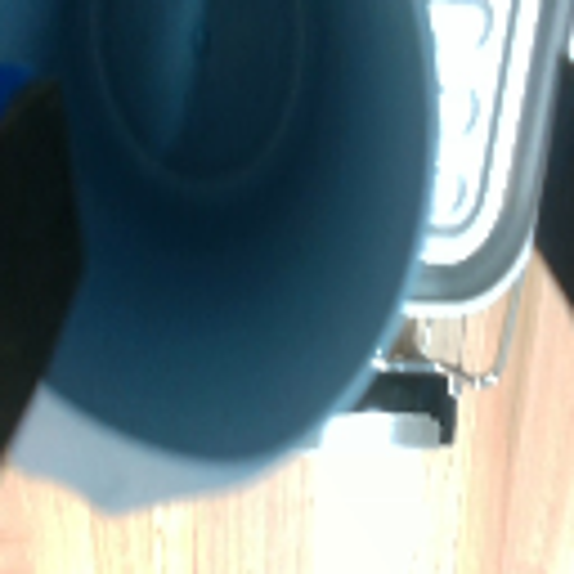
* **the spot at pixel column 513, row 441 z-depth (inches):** 13.6
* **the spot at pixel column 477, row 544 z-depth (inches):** 14.4
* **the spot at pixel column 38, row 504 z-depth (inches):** 12.4
